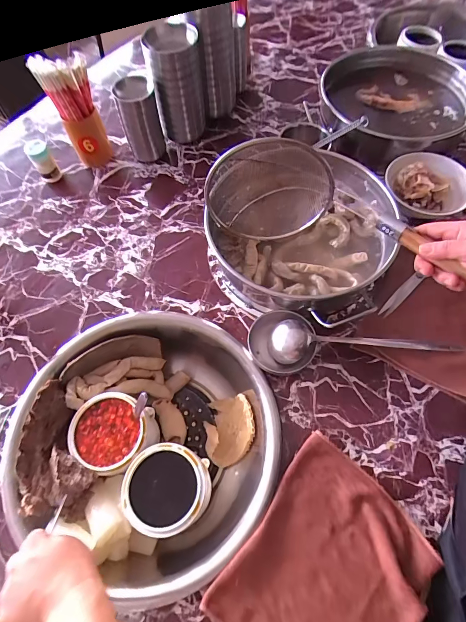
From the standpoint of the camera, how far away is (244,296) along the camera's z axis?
26.58 inches

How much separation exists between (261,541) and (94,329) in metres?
0.449

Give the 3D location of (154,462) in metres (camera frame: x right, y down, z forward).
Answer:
(-0.123, 0.237, 0.535)

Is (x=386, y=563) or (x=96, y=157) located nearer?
(x=386, y=563)

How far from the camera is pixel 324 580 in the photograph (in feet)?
1.554

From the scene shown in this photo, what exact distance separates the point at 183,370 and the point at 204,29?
693 millimetres

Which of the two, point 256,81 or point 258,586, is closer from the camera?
point 258,586

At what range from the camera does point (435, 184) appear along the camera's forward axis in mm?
700

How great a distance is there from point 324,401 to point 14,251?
706 millimetres

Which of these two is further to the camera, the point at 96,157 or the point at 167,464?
the point at 96,157

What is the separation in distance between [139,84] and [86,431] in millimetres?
668

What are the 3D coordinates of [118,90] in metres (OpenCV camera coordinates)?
(-0.236, -0.455, 0.705)

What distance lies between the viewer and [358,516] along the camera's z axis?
1.658 feet

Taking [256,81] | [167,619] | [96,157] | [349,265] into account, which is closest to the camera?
[167,619]

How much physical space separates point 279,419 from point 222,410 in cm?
15.0

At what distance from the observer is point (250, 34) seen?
0.967m

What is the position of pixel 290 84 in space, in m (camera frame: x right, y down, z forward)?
(0.172, -0.681, 1.031)

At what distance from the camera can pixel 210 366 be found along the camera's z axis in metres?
0.694

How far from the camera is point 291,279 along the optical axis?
65.2 centimetres

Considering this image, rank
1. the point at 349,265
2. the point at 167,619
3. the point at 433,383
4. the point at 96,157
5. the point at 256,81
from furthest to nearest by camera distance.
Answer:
the point at 256,81 → the point at 96,157 → the point at 349,265 → the point at 433,383 → the point at 167,619

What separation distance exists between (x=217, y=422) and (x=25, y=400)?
0.348 metres

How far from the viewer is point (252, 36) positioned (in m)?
0.989

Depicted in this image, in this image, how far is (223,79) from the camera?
2.612 feet
